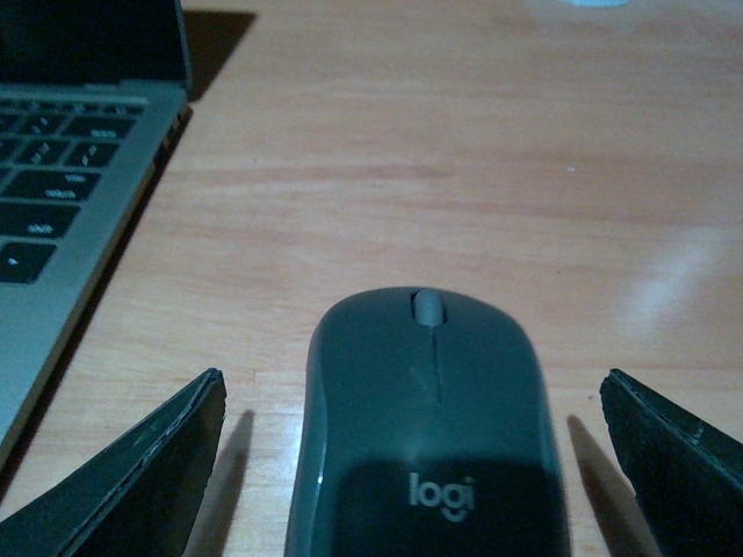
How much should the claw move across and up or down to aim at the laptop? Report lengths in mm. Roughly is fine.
Aligning the claw with the laptop in the gripper frame takes 105 millimetres to the left and 13 millimetres up.
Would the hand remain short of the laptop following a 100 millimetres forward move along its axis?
No.
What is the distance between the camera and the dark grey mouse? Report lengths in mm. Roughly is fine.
The estimated depth of the dark grey mouse from the camera is 86 millimetres.
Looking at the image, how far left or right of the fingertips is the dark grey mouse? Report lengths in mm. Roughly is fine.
Lining my fingers up with the dark grey mouse takes a sideways move of 3 millimetres to the right.
